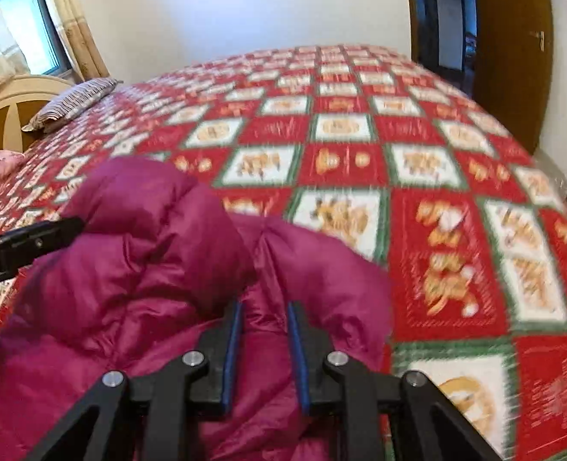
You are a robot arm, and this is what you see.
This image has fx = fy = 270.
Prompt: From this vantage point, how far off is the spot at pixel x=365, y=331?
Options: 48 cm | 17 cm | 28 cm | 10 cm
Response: 10 cm

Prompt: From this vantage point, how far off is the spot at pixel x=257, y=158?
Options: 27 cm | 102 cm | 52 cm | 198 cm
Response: 27 cm

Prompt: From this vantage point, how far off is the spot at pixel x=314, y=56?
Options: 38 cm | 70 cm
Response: 70 cm

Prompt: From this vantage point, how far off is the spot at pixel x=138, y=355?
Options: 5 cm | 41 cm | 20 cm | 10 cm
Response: 10 cm

